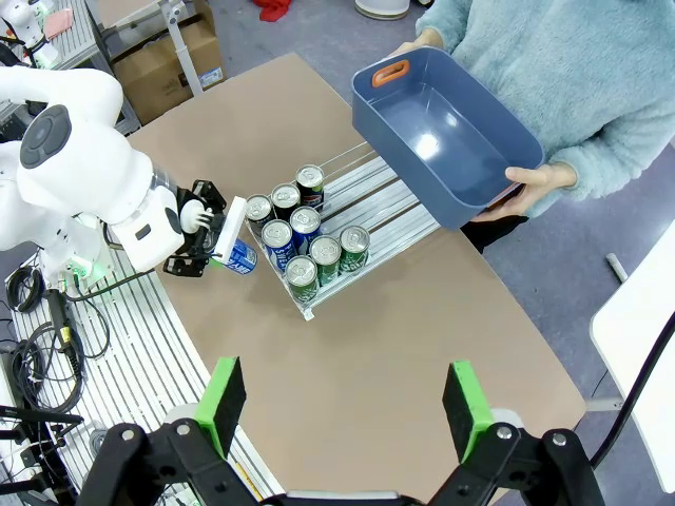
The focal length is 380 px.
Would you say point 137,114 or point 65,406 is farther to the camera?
point 137,114

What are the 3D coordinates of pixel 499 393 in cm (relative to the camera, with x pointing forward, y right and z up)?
(67.1, 32.1, -25.8)

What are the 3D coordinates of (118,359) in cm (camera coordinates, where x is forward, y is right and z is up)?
(81.3, -53.8, -24.1)

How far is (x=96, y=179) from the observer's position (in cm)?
29.7

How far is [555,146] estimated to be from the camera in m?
0.575

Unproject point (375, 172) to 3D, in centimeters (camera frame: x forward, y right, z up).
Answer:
(83.4, 8.9, 20.2)

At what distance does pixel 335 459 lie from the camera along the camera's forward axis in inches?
24.87

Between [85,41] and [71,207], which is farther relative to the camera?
[85,41]

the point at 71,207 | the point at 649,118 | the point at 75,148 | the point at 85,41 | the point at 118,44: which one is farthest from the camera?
the point at 118,44

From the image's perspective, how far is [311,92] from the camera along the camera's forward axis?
922 mm

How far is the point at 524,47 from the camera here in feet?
1.600

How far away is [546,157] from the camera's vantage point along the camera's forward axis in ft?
1.989

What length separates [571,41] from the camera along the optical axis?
412mm

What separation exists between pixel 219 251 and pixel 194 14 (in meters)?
2.073

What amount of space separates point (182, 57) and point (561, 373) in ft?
6.731

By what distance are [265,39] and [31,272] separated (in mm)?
2062

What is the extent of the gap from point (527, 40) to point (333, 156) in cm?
49.7

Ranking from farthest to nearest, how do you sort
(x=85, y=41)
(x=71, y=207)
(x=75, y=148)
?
(x=85, y=41) → (x=71, y=207) → (x=75, y=148)

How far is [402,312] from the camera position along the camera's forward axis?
0.726m

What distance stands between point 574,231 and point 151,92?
2.436 m

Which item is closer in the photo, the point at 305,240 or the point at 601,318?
the point at 305,240

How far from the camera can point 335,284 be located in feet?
2.436

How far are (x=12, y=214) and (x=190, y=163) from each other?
0.438 metres
